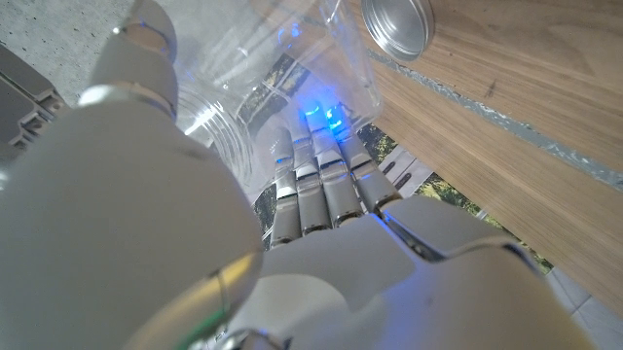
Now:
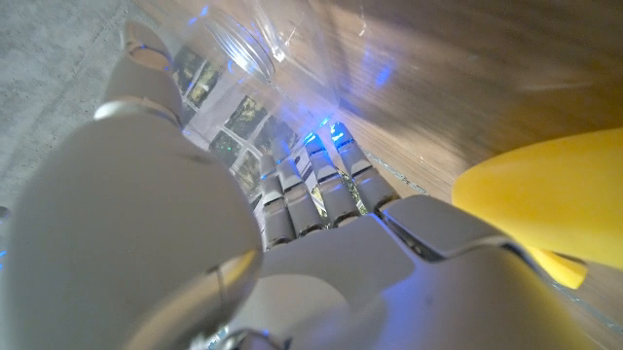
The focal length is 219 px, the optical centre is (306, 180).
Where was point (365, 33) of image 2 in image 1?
out of view
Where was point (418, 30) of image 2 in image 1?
out of view
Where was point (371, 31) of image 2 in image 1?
out of view
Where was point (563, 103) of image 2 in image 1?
out of view
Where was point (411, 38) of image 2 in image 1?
out of view
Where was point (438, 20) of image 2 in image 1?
out of view
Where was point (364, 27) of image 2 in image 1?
out of view
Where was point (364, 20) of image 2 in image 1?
out of view
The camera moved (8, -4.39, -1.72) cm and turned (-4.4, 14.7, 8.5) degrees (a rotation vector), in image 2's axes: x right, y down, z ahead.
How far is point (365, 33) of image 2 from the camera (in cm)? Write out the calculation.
Same point in image 1: out of view, so can't triangulate
Estimated depth ≈ 10.0 cm
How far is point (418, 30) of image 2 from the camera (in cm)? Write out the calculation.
Same point in image 1: out of view, so can't triangulate
Estimated depth ≈ 8.1 cm
